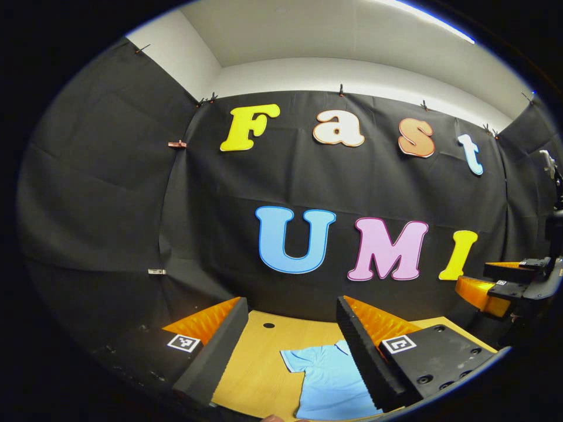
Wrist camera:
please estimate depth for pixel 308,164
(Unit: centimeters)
78.9 centimeters
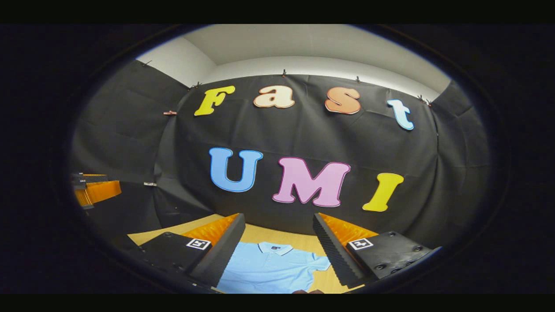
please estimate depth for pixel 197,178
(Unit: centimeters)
79.5 centimeters
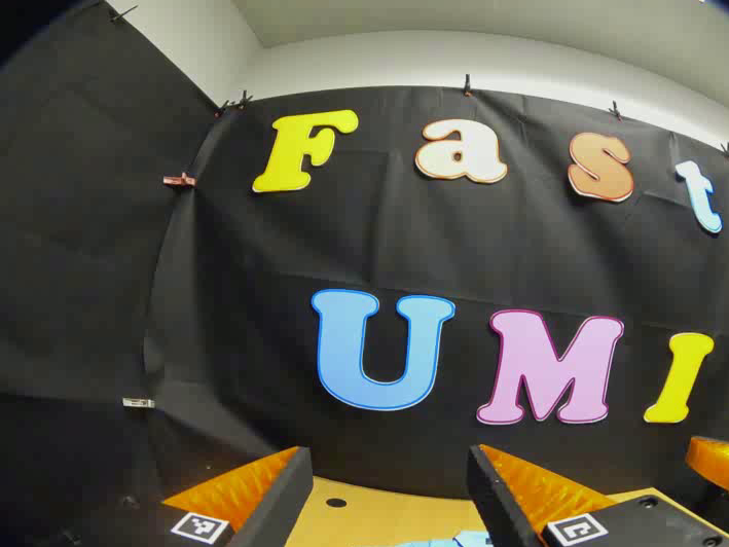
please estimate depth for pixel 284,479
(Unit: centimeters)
10.5 centimeters
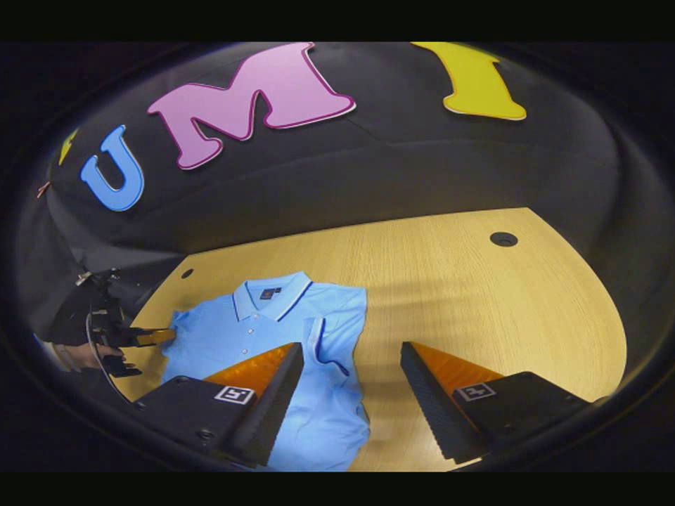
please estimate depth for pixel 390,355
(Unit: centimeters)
26.6 centimeters
